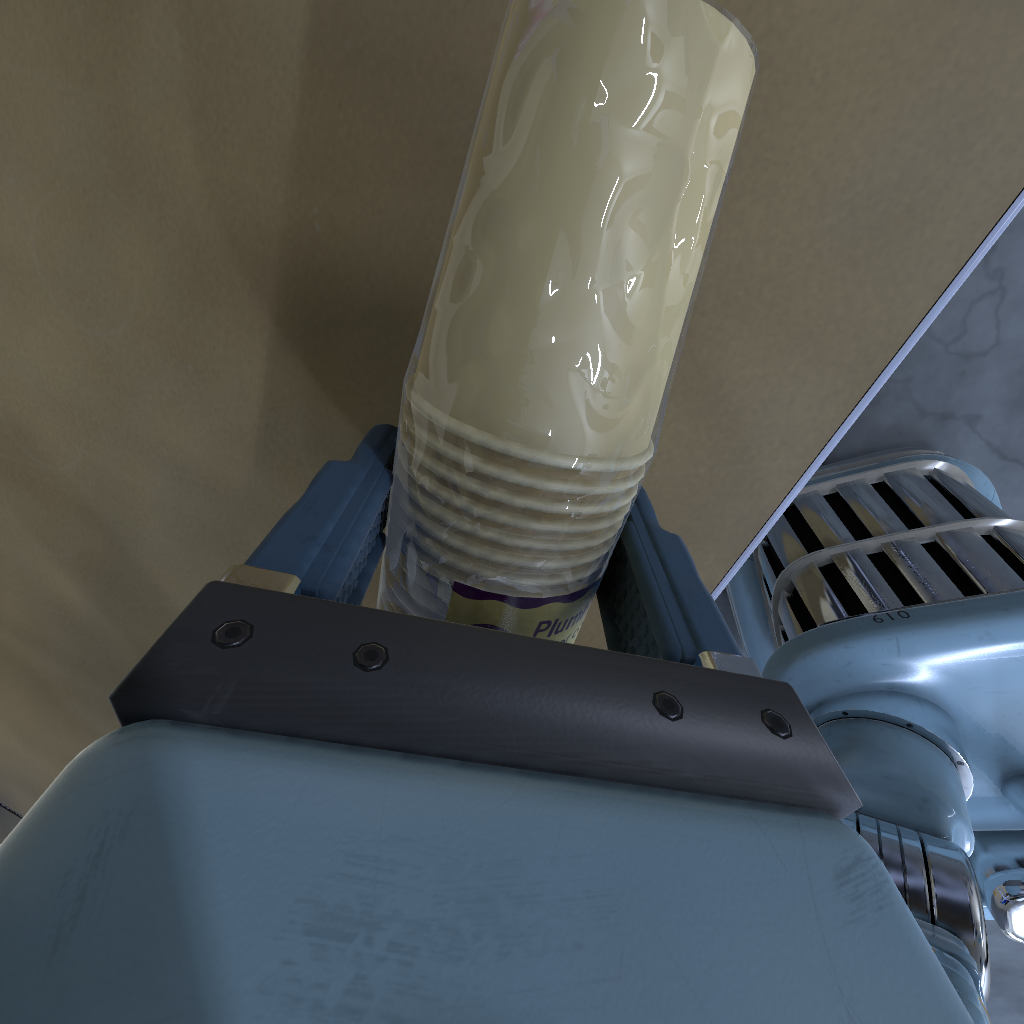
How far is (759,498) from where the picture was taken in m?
0.19

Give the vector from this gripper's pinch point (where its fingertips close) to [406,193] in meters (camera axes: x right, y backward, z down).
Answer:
(-0.042, -0.032, -0.127)

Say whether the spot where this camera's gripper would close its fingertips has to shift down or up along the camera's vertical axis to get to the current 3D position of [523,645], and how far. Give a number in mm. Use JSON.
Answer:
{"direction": "down", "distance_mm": 29}

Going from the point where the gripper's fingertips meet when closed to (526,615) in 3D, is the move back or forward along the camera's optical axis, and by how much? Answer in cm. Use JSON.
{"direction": "back", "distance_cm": 4.0}

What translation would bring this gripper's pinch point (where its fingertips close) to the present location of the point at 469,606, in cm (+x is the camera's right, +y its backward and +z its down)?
(-0.8, 4.2, 3.3)

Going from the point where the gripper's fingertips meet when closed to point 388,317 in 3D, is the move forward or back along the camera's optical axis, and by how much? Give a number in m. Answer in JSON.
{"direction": "forward", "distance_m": 0.052}

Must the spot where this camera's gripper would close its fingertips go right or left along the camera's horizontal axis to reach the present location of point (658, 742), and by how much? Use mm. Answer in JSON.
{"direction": "right", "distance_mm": 22}

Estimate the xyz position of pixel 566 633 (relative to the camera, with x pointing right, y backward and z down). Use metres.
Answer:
(0.016, -0.127, 0.036)

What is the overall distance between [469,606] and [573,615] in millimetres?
32

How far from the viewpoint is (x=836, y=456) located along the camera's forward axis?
35.99 inches

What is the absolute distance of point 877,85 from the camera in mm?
141

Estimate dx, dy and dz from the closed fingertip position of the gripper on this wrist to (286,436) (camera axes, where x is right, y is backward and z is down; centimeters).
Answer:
(-12.2, -8.8, -3.3)

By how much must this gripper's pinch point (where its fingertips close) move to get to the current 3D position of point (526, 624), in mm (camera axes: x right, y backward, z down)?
(6, 38, 38)

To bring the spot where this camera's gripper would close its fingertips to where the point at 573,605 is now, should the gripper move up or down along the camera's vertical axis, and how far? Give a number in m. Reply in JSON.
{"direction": "down", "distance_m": 0.034}

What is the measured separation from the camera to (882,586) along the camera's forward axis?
0.62 m

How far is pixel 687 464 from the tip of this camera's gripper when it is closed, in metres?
0.09

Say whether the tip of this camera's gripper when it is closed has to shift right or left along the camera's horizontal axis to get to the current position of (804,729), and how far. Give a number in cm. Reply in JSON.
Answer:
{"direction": "right", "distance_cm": 4.7}

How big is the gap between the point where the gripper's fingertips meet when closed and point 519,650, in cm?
9.2

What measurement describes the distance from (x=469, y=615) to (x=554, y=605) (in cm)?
2.2
